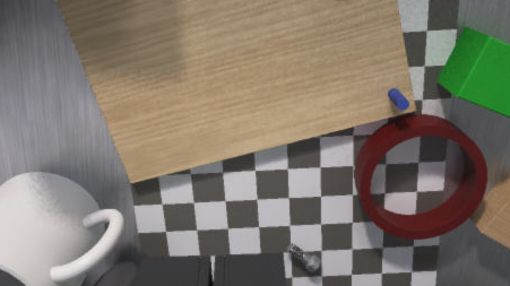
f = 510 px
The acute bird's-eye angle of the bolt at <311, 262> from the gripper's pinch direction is 40°.
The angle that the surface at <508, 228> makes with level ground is 0°.
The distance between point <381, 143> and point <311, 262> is 12 centimetres.
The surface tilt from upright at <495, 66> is 90°.
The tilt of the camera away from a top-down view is 22°.
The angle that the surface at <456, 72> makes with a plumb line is 0°.
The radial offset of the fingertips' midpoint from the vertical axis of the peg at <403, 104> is 11 centimetres.
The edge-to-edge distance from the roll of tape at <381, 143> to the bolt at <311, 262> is 6 centimetres.
